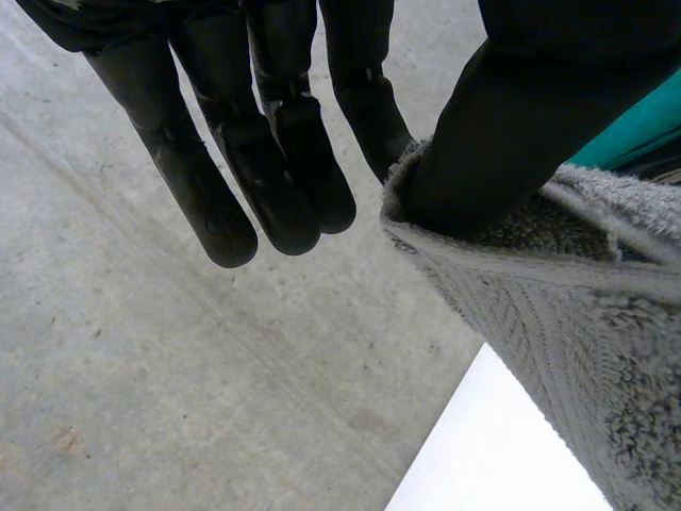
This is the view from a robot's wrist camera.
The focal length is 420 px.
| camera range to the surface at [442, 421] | 0.689 metres. |
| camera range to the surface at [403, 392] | 0.705 metres. |
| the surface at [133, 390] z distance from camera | 0.578 metres. |
